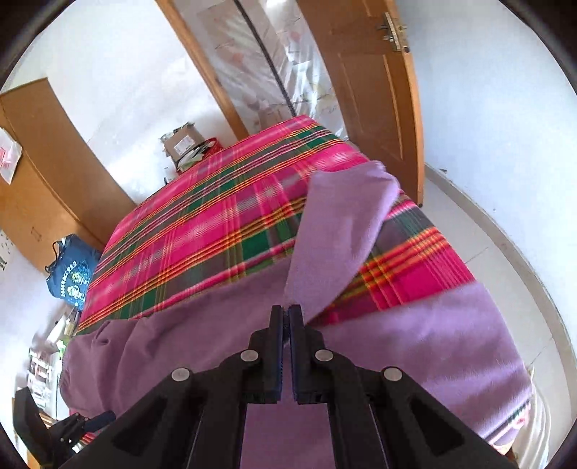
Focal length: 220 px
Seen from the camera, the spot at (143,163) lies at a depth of 1248 millimetres.
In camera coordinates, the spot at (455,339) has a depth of 130 millimetres.
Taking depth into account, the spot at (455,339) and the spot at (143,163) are 1751 millimetres apart.
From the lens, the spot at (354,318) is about 179 millimetres away.
